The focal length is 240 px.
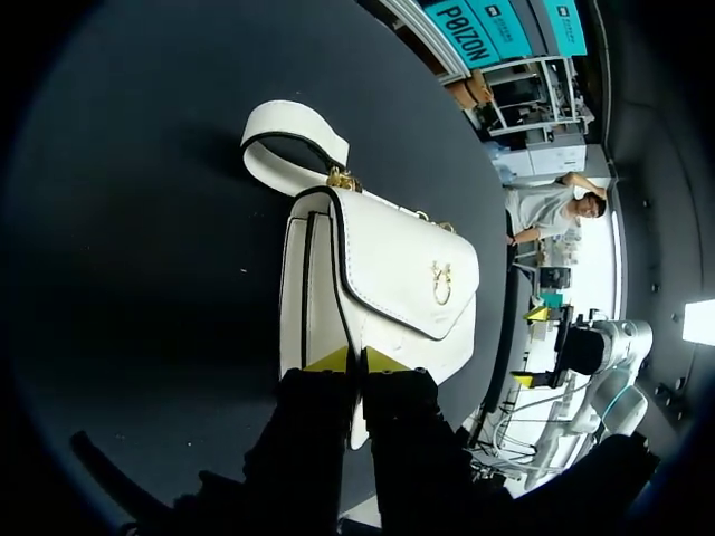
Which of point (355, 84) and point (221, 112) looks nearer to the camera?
point (221, 112)

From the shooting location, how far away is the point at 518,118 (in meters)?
2.41

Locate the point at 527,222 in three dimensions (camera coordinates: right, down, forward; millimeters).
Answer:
(1168, -294, 1294)

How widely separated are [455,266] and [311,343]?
13.3 cm

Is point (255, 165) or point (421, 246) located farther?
point (421, 246)

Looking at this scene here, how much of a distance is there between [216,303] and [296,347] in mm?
53

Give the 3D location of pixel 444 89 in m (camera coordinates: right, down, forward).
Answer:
(0.169, -0.341, 0.342)

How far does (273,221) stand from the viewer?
0.441ft

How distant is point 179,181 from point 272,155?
59 mm

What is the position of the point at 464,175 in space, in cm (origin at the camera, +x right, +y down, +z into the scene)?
(18.7, -15.7, 36.2)

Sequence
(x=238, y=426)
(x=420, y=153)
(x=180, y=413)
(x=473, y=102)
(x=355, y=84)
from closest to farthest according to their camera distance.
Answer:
(x=180, y=413)
(x=238, y=426)
(x=355, y=84)
(x=420, y=153)
(x=473, y=102)

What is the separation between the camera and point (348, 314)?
105mm

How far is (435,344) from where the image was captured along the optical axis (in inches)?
6.46

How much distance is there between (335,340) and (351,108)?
0.616 feet

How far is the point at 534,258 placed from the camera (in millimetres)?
3618

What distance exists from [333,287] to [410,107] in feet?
0.86

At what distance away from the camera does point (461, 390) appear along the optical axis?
0.38m

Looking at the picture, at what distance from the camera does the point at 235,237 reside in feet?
0.39

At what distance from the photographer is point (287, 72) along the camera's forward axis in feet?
0.43

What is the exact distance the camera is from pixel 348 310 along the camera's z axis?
0.345 ft

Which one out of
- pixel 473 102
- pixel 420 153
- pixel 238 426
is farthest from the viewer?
pixel 473 102

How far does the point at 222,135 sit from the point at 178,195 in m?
0.04

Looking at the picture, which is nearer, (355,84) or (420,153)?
(355,84)
